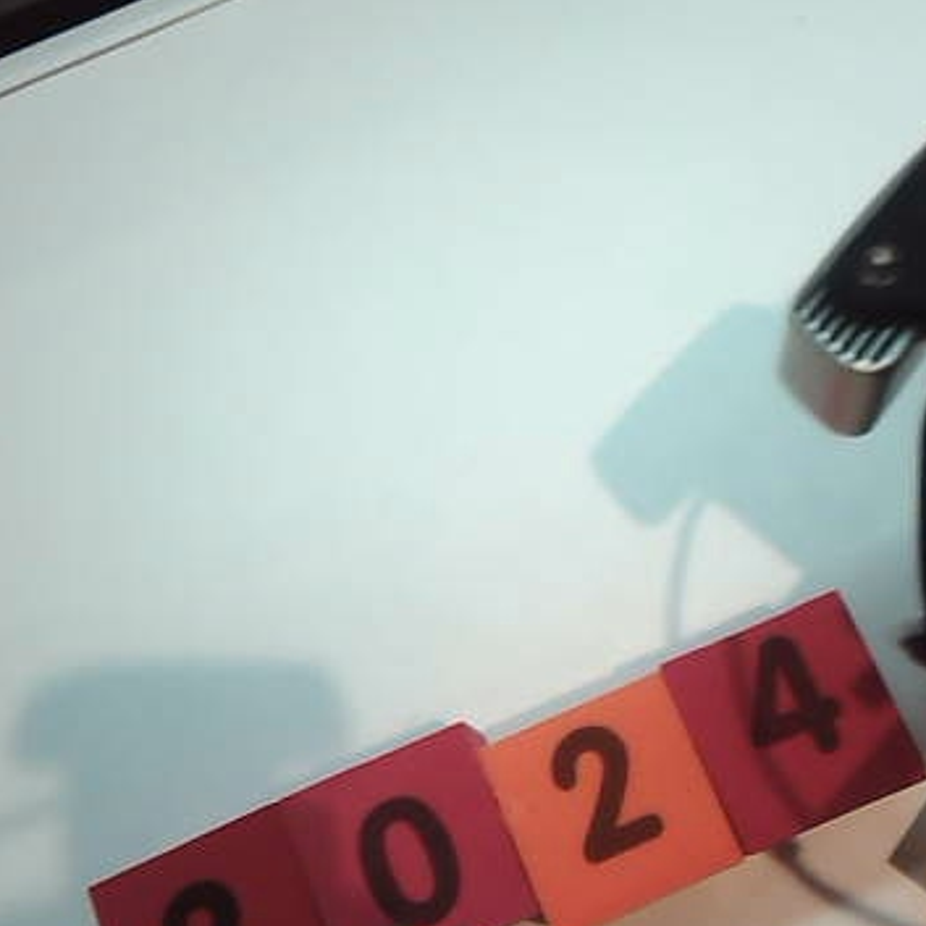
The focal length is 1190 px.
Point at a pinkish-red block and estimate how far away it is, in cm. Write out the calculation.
Location: (796, 727)
Opposite edges: (752, 627), (836, 814)
Apparent size = √((836 - 752)² + (814 - 627)²) = 205 px
True size ≈ 4.9 cm
Depth = focal length · true size / apparent size = 1190 · 4.9 / 205 = 28.4 cm
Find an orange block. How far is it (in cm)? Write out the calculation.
Location: (604, 788)
Opposite edges: (567, 711), (650, 900)
Apparent size = √((650 - 567)² + (900 - 711)²) = 206 px
True size ≈ 4.9 cm
Depth = focal length · true size / apparent size = 1190 · 4.9 / 206 = 28.3 cm
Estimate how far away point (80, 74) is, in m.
0.421
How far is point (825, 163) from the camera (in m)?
0.394
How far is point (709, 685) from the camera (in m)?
0.301
